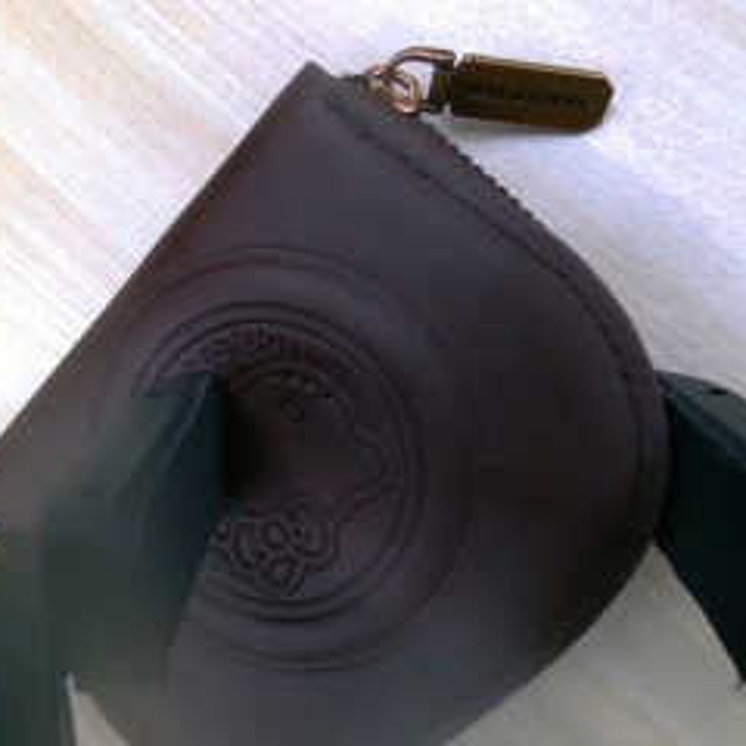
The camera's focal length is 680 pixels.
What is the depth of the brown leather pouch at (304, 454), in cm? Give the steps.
Real size ≈ 7.8 cm
Edge pixels: (116, 299), (550, 656)
Apparent size = sqrt((550 - 116)^2 + (656 - 299)^2) = 562 px
Distance = focal length * real size / apparent size = 680 * 7.8 / 562 = 9.4 cm
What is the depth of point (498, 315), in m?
0.089
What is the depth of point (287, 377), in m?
0.099
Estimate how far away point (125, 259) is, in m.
0.134
